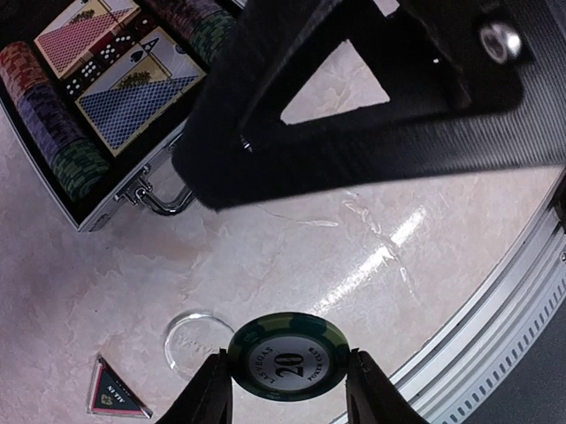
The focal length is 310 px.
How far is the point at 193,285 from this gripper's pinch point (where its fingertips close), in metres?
0.15

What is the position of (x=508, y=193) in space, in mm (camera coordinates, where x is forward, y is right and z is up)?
(257, 224, 19)

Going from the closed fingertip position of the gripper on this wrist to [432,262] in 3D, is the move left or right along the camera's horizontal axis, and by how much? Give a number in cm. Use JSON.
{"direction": "right", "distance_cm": 12.7}

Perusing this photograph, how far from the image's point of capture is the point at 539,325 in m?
0.26

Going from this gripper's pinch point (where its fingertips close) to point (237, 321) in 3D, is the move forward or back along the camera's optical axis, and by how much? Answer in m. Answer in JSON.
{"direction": "forward", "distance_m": 0.139}

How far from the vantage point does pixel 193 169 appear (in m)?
0.06

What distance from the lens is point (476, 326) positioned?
0.828ft

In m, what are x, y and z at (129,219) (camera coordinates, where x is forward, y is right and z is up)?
(0.225, -0.121, -0.005)

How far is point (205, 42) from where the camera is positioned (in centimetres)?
19.1

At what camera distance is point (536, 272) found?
260 mm

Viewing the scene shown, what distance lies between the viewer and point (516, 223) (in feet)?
0.84

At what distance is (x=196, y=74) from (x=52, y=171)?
0.13 meters

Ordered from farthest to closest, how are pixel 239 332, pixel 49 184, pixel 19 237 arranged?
pixel 19 237 > pixel 49 184 > pixel 239 332

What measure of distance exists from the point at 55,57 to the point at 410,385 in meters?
0.43

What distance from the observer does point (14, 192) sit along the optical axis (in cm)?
21.4

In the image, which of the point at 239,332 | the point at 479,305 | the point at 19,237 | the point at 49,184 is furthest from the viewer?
the point at 479,305

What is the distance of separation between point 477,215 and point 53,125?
0.36 meters

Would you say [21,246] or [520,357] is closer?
[21,246]

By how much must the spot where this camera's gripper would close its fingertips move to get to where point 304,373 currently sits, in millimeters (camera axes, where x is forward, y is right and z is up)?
(-5, 5, 0)

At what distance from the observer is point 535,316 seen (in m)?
0.26

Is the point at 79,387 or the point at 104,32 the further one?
the point at 79,387

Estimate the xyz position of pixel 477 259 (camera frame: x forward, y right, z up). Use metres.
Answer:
(0.253, 0.181, -0.044)

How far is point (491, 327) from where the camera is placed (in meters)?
0.25

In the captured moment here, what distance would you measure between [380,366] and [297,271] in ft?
0.39

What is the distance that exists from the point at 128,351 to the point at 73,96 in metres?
0.21

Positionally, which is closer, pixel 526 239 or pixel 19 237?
pixel 19 237

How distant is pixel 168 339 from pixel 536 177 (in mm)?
396
